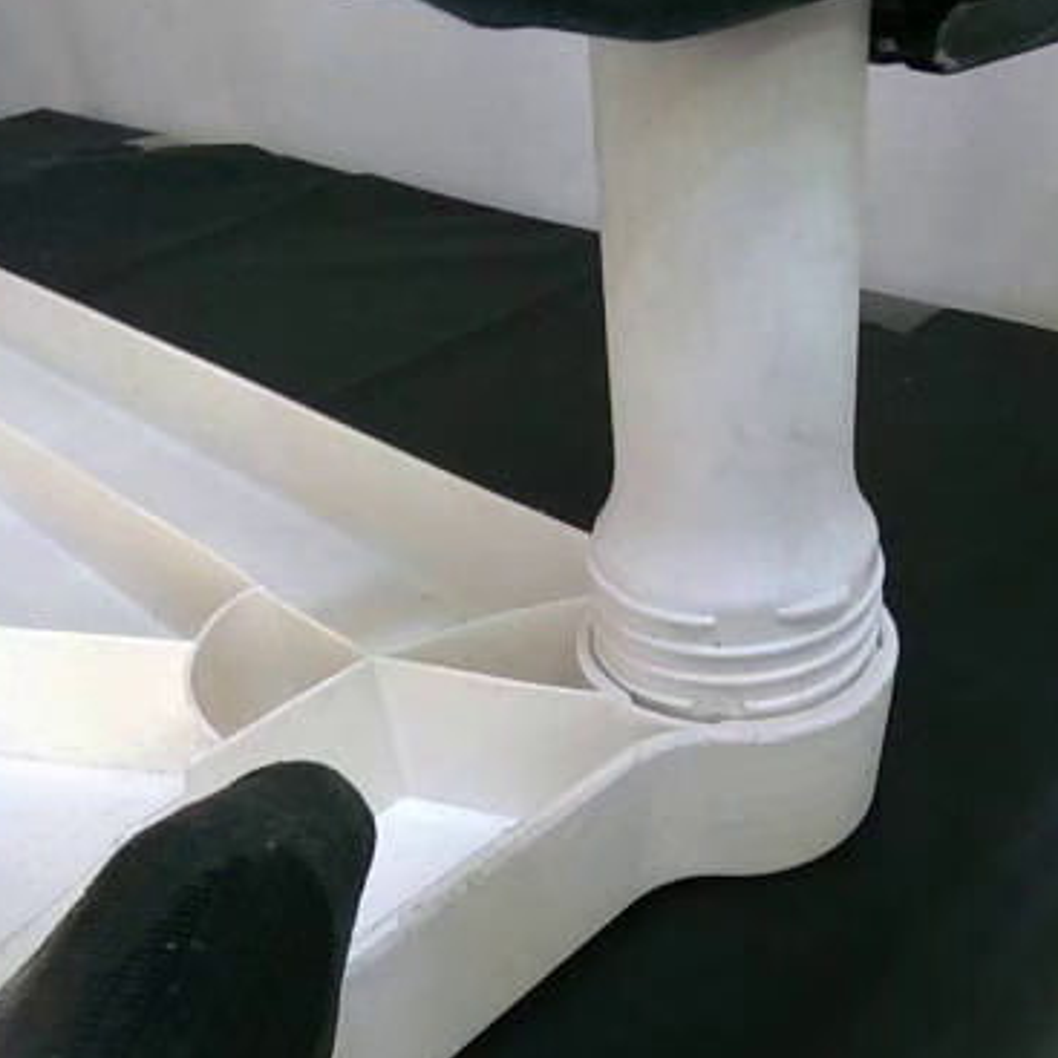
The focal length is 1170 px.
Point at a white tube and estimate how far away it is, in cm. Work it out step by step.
Position in the image: (739, 560)
Opposite edges: (609, 357), (854, 357)
Size in the image = 854 − 609 = 245 px
True size ≈ 3.9 cm
Distance = focal length × true size ÷ size in the image = 1170 × 3.9 ÷ 245 = 18.6 cm
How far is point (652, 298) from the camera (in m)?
0.173
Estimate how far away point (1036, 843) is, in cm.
23.5
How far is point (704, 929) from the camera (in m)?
0.215
